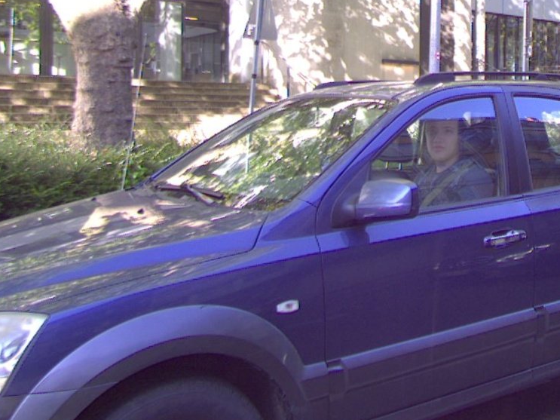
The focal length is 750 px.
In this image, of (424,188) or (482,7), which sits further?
(482,7)

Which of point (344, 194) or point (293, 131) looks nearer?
point (293, 131)

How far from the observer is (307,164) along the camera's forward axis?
3178 mm

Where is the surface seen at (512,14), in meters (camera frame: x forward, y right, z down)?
(30.96, 10.09, -8.14)

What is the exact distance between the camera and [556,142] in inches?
155

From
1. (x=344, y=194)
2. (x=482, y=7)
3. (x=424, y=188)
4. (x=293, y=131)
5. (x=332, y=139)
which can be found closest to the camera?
(x=332, y=139)

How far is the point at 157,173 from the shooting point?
13.1 feet

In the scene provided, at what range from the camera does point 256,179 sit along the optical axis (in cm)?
317

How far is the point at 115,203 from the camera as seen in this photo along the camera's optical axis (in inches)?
124

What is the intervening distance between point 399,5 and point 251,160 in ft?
58.0

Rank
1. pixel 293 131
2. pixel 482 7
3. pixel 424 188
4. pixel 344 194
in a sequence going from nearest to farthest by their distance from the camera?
pixel 293 131 → pixel 424 188 → pixel 344 194 → pixel 482 7

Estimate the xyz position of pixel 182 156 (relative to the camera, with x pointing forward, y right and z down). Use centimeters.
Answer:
(404, -49, -28)

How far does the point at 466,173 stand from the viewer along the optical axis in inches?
135

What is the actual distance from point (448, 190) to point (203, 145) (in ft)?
4.12

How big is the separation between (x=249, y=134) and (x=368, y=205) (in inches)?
38.4

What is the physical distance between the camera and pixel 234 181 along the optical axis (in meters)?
3.07

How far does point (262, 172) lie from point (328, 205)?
1.51m

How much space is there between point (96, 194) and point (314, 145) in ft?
3.45

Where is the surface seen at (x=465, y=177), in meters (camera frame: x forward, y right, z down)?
(3.44, 0.87, -0.14)

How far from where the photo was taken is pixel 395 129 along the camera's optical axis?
296cm

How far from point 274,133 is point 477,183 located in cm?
95

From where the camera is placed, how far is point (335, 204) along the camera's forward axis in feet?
14.9
